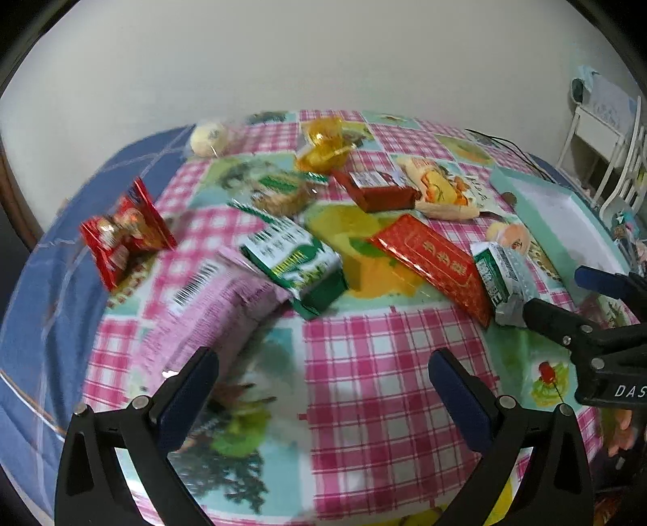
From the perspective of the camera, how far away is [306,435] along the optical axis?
0.111 m

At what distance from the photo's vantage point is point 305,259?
0.149 meters

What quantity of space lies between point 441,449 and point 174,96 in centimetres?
68.9

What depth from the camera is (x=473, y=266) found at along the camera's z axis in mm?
174

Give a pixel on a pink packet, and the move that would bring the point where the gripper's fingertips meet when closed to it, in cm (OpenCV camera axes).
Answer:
(210,308), offset (-5.7, -1.9, -1.3)

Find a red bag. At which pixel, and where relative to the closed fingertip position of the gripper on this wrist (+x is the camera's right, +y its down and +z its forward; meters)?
(125, 235), offset (-0.160, -0.070, 0.024)

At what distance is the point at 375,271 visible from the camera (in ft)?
0.590

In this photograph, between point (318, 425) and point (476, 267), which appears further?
point (476, 267)

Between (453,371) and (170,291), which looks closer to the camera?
(453,371)

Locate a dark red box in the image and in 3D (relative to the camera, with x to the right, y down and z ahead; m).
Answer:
(380, 190), at (0.052, -0.077, 0.206)

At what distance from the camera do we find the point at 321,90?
0.399m

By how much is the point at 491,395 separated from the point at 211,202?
26.7cm

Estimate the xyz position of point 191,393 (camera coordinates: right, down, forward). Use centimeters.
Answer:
(-4.8, 4.3, 7.5)

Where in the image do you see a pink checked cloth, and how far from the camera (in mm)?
(364,364), 137 mm

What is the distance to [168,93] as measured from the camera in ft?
1.177

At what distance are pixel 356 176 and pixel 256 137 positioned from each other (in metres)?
0.217

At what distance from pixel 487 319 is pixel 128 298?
10.92 inches

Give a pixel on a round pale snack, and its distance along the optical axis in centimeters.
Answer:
(208, 138), 25.8 centimeters

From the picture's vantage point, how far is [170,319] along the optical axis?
11.5cm

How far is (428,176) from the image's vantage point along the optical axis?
206mm

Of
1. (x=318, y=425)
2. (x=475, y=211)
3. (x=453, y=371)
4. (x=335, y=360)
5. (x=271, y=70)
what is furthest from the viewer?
(x=271, y=70)

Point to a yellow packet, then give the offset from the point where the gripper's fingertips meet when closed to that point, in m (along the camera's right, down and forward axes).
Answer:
(324, 146), offset (0.002, -0.169, 0.099)

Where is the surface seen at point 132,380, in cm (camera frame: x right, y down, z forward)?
(-12.5, 6.8, 11.8)
